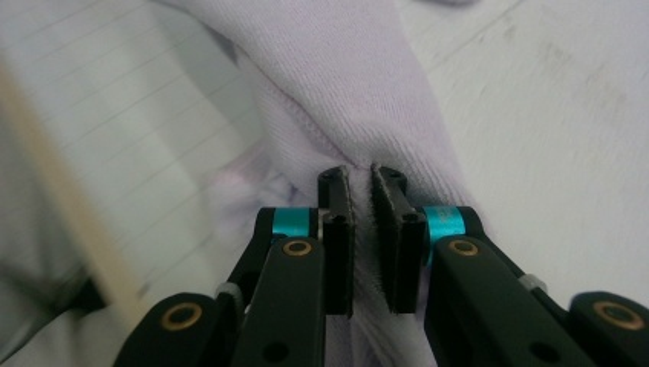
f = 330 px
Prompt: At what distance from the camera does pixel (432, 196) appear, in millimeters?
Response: Around 115 mm.

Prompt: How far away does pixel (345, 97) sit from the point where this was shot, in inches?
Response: 5.1 in, roughly.

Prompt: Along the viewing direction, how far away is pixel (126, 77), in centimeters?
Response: It's about 16.7 cm away.

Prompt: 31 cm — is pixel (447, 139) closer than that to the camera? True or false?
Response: true

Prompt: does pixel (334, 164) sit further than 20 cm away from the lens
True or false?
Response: false

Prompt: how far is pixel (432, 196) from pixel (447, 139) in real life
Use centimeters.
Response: Around 3.6 cm, point to point.

